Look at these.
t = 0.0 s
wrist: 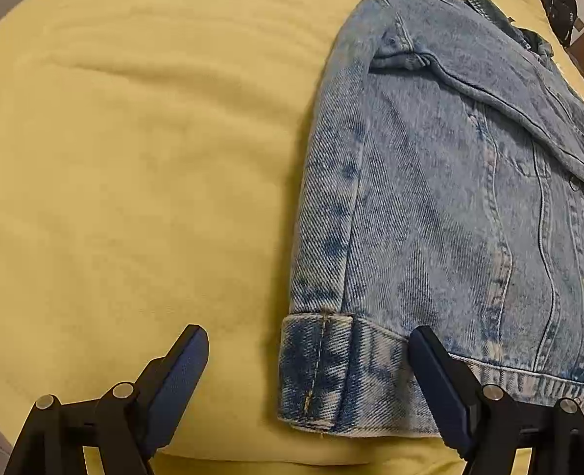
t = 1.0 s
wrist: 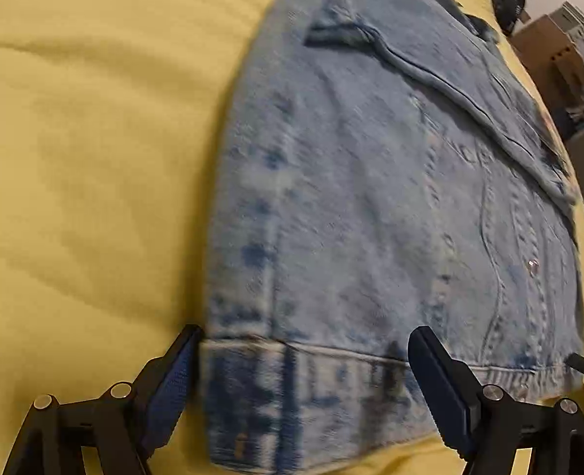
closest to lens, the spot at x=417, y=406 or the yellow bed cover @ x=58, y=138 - The yellow bed cover @ x=58, y=138.
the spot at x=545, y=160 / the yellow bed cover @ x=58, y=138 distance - 0.458 metres.
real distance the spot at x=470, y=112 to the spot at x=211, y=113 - 0.219 metres.
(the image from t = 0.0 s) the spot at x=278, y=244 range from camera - 0.133 metres.
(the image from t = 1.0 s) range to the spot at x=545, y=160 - 0.276 metres.
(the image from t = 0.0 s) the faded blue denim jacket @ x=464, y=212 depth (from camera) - 0.156 metres.
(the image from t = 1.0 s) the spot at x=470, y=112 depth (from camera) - 0.216 metres.
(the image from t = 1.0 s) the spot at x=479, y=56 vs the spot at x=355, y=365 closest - The spot at x=355, y=365.
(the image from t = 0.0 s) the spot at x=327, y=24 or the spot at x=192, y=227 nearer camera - The spot at x=192, y=227.
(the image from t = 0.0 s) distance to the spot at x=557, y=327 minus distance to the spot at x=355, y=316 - 0.030 metres.
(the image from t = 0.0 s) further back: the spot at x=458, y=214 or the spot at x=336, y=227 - The spot at x=458, y=214.
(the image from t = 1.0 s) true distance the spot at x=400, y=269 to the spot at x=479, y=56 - 0.296 metres.
